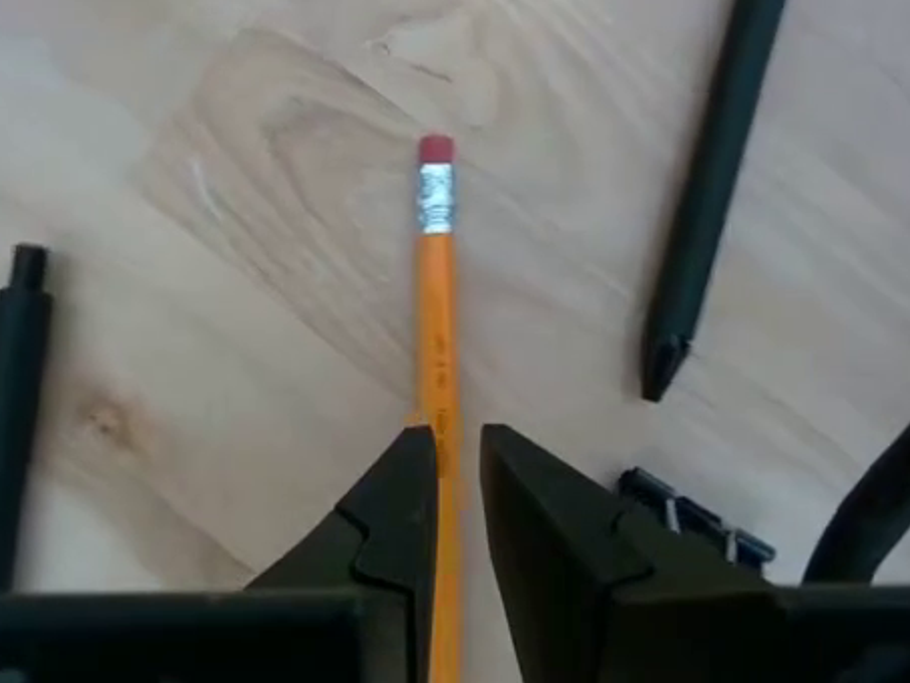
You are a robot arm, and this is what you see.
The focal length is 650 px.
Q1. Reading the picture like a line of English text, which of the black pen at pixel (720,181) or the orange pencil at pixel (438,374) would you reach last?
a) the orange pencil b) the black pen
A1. b

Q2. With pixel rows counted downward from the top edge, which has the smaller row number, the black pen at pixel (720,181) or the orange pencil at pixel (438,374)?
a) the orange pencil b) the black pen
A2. b

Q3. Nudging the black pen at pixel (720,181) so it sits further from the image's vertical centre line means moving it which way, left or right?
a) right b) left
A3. a

